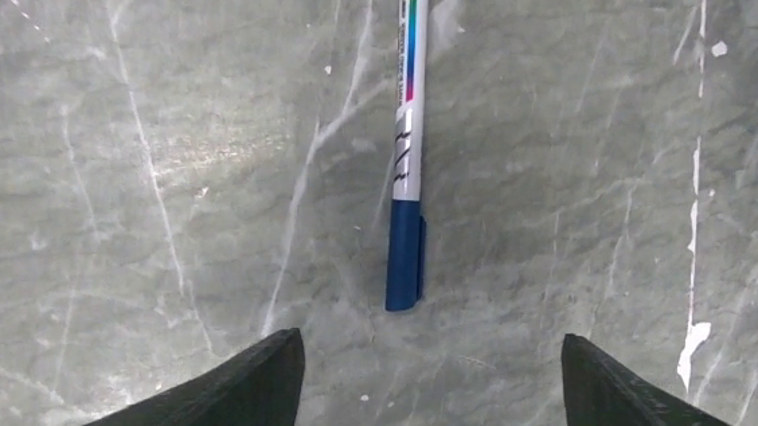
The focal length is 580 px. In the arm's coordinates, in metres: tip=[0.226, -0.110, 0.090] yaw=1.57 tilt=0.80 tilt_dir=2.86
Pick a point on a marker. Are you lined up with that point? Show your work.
Marker: at (407, 222)
Going straight down, the gripper lands at: (384, 296)
Offset right in the image ≈ 0.008 m
Offset up in the image ≈ 0.028 m
Image right, in the arm's axes = (cos(yaw), sin(yaw)) = (cos(1.57), sin(1.57)) = (0.001, 1.000)
Image up, in the arm's axes = (-sin(yaw), cos(yaw)) = (-1.000, 0.001)
Move = offset right × image right + offset up × image up = 0.008 × (0.001, 1.000) + 0.028 × (-1.000, 0.001) = (-0.028, 0.008) m
New position = tip + move = (0.226, -0.110) + (-0.028, 0.008) = (0.198, -0.102) m
Length of the move = √((-0.028)² + 0.008²) = 0.029 m
Lined up (within 0.02 m)? 0.029 ≥ 0.02, so no
